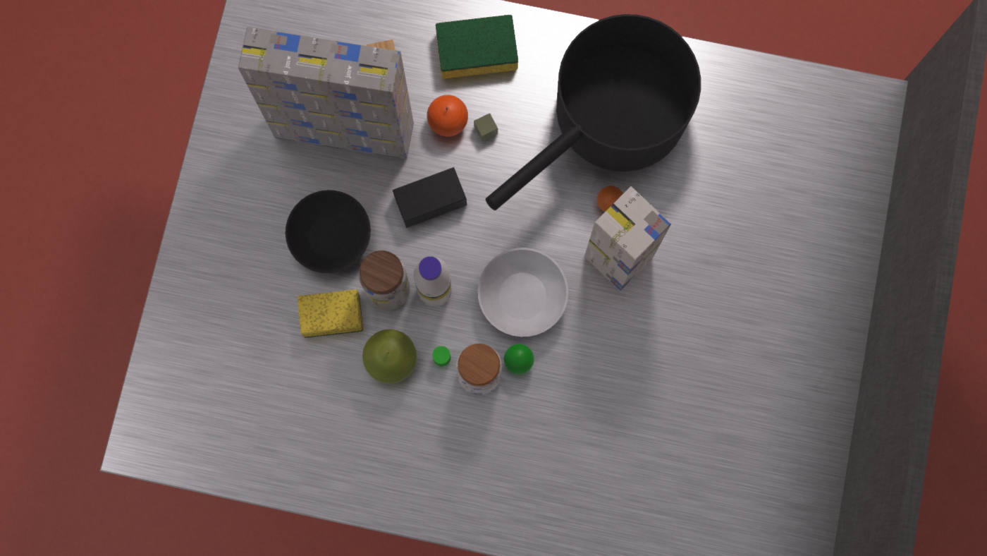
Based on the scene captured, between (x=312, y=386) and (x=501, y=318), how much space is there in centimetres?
28.4

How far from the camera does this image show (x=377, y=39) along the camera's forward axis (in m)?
2.01

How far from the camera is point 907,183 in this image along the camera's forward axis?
1877 mm

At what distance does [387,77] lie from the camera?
1.69 m

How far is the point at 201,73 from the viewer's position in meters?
2.71

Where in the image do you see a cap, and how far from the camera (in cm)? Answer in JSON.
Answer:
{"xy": [441, 355], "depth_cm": 189.1}

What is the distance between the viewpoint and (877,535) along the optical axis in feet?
5.46

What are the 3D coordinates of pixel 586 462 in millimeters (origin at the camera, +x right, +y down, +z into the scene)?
(130, 258, 1888)

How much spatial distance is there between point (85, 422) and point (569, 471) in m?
1.11

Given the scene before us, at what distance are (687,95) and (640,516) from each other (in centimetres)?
61.0

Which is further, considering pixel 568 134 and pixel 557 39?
pixel 557 39

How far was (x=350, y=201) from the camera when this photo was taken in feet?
6.35

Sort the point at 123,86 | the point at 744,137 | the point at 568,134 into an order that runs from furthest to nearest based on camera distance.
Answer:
1. the point at 123,86
2. the point at 744,137
3. the point at 568,134

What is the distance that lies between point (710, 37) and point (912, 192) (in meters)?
0.97

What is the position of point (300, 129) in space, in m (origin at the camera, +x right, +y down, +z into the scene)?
(-0.274, -0.211, 1.917)

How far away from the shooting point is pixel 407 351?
1858mm

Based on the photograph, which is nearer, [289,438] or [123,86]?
[289,438]

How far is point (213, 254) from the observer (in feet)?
6.39
